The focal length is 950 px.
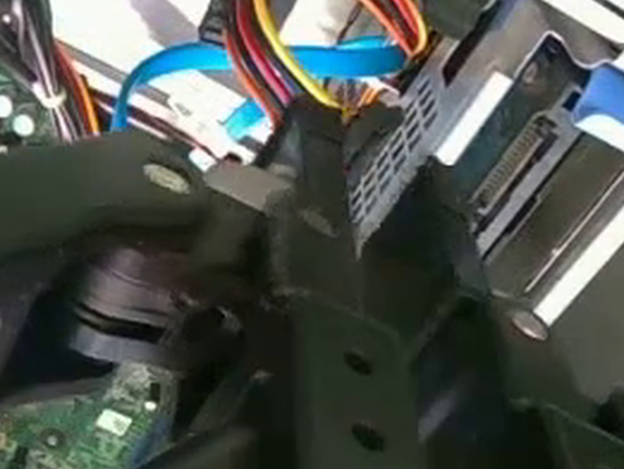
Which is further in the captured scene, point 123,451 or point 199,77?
point 123,451

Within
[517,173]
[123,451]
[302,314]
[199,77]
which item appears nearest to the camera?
[302,314]

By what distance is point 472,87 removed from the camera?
0.655 ft

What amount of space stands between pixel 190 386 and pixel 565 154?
0.370ft

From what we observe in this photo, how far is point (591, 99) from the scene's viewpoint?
0.181 metres

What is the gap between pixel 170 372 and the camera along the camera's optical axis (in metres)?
0.107

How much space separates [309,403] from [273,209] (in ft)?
0.140

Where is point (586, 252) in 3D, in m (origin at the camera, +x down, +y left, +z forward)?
(0.004, -0.059, 0.203)

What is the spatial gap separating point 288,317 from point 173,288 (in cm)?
1.9

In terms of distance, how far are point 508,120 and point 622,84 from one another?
2.6 centimetres

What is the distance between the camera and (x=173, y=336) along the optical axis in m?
0.107

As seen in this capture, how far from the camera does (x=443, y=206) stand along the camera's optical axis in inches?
5.69

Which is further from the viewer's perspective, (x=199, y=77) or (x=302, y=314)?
(x=199, y=77)

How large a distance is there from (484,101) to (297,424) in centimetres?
12.7

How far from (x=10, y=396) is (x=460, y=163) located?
0.133 meters

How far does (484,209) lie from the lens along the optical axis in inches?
7.86

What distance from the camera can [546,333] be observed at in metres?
0.126

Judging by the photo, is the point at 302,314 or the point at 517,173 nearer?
the point at 302,314

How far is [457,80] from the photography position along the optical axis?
212 millimetres

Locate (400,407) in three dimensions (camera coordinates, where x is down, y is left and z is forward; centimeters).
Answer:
(1.6, -0.8, 8.7)

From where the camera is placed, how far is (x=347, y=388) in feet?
0.280

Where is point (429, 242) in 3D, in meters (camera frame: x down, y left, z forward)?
(0.001, -0.017, 0.138)

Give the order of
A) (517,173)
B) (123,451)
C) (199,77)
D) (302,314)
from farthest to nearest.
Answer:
(123,451), (199,77), (517,173), (302,314)
